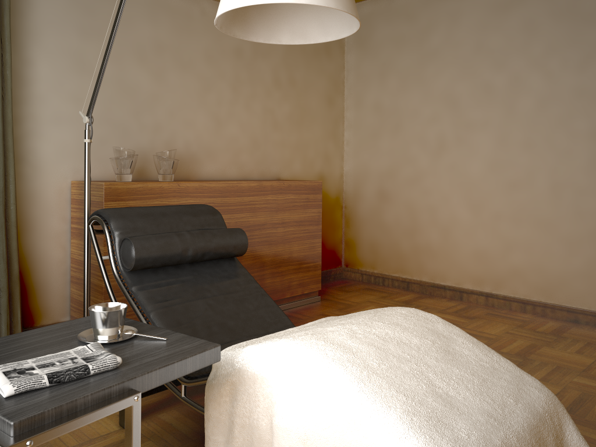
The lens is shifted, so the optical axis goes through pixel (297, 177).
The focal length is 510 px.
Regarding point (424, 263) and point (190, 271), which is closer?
point (190, 271)

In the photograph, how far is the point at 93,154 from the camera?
3.04 meters

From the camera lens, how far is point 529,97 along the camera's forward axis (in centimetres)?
354

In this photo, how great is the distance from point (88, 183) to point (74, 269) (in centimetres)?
83

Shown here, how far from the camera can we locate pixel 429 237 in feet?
13.4

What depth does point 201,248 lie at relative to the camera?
7.01ft

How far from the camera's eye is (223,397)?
1.47 meters

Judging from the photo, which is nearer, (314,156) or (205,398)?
(205,398)

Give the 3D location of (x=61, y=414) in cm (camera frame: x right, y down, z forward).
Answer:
(-44, 45, 97)

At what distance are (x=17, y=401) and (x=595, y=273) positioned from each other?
10.9ft

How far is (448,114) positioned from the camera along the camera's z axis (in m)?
3.97

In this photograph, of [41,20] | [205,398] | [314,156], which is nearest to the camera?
[205,398]

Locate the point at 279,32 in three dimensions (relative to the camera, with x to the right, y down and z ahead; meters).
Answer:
(-0.06, -0.51, 1.80)

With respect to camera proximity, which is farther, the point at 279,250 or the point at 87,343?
the point at 279,250

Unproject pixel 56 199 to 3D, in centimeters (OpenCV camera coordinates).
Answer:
(-135, 12, 289)

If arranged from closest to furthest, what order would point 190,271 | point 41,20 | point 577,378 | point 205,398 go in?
point 205,398
point 190,271
point 577,378
point 41,20

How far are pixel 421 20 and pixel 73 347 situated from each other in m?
3.66

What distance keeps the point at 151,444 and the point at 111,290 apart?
23.2 inches

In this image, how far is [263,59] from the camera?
3979mm

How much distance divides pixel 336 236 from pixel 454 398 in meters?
3.39

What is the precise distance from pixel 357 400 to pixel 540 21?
10.5ft

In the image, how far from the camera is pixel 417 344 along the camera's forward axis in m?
1.44

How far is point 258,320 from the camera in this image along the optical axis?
80.5 inches
